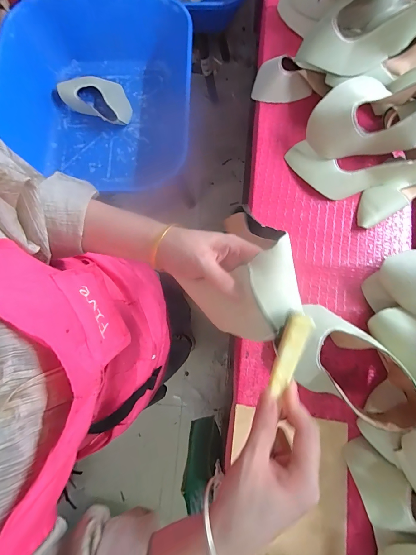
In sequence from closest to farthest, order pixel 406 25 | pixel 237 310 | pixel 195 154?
pixel 237 310, pixel 406 25, pixel 195 154

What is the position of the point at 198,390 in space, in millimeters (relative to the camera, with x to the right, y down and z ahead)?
(-34, 477, 1284)

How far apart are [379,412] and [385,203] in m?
0.376

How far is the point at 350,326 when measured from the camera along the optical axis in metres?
0.489

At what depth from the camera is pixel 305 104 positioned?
1.942ft

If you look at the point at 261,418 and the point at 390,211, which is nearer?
the point at 261,418

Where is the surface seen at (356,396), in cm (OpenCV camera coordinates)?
(26.6, 20.7, 51.9)

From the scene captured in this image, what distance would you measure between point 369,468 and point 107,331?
0.468 m

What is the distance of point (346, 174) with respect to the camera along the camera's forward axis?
20.94 inches

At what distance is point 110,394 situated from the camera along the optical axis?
1.300ft

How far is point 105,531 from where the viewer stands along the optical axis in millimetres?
278

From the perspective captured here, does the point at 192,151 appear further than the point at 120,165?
Yes

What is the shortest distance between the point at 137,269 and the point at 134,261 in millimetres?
26

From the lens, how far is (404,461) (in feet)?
1.450

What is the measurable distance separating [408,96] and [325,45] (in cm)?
18.0

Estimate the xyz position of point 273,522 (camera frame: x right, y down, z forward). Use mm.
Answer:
(45, 162, 205)

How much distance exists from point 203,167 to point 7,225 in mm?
1293

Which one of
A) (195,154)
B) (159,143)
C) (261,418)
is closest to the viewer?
(261,418)

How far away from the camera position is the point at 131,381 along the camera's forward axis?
443 millimetres

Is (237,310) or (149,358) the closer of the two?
(237,310)

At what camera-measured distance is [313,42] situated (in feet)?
1.682

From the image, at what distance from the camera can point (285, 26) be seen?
617mm

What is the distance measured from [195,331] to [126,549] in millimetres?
1061
